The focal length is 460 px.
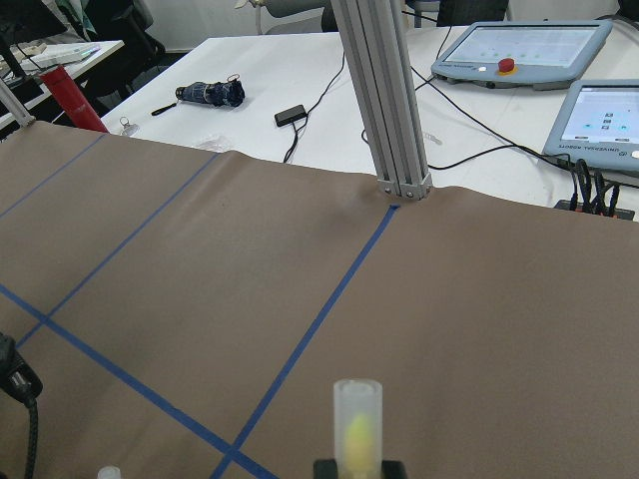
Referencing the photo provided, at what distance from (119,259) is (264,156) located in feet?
1.337

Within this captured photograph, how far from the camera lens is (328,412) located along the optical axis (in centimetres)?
44.4

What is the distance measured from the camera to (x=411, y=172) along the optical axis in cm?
57.7

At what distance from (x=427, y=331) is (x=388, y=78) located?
271mm

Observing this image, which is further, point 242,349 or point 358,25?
point 242,349

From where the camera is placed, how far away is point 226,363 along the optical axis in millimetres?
521

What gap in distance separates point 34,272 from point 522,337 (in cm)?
75.0

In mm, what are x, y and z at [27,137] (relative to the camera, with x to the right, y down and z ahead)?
(-792, -273, 1244)

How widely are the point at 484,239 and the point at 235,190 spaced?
408 millimetres

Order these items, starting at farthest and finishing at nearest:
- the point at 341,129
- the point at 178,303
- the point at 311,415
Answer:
the point at 341,129
the point at 178,303
the point at 311,415

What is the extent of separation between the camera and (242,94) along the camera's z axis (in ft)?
4.003

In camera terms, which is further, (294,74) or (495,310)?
(294,74)

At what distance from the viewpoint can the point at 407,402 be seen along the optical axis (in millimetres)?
427

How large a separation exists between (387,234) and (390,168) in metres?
0.085

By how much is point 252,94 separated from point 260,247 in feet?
2.418

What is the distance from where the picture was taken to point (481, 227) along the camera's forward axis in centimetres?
54.6

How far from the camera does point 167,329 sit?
0.586 m

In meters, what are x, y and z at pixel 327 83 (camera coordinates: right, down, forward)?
(0.021, -0.390, 1.162)

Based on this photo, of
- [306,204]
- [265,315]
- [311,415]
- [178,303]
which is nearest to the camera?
[311,415]

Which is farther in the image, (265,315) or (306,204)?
(306,204)

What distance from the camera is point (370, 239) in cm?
58.8

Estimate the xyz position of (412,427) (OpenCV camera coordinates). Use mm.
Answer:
(83, 169, 411)

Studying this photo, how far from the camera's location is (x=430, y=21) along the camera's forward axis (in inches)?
53.00
